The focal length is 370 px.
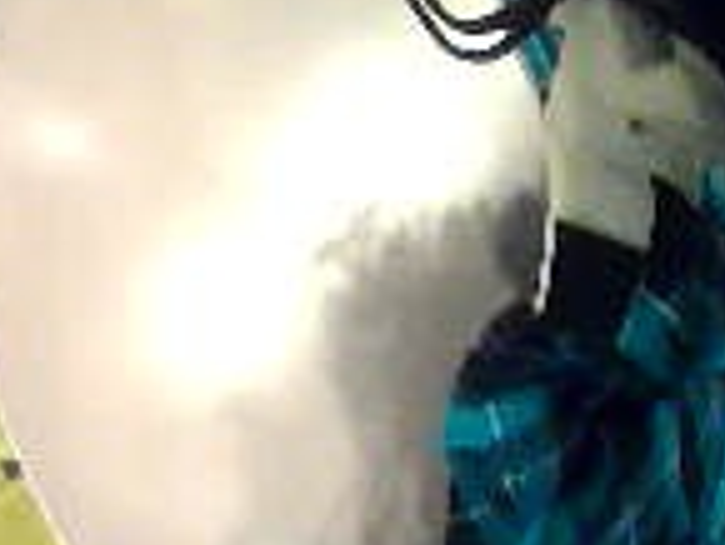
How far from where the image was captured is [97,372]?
0.158 metres

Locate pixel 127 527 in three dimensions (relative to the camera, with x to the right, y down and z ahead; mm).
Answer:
(-123, 150, 156)

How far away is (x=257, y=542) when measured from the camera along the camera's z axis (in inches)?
6.12

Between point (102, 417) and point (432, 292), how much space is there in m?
0.175

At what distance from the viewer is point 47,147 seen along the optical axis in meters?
0.162

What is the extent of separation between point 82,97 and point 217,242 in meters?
0.115

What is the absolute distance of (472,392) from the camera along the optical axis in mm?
126

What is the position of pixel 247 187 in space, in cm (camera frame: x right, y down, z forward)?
(-4.5, -3.7, 16.1)

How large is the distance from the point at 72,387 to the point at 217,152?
15.1cm

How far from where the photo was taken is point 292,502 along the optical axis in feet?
0.513

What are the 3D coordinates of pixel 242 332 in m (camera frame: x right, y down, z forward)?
(-0.050, 0.025, 0.159)

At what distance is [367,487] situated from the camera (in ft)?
0.514

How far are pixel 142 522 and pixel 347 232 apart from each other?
189 millimetres

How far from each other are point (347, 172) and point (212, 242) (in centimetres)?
6.3

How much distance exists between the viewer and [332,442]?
157 millimetres

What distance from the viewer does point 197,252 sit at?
160 millimetres

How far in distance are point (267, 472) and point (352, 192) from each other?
127 millimetres

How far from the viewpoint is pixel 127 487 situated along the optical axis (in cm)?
15.6
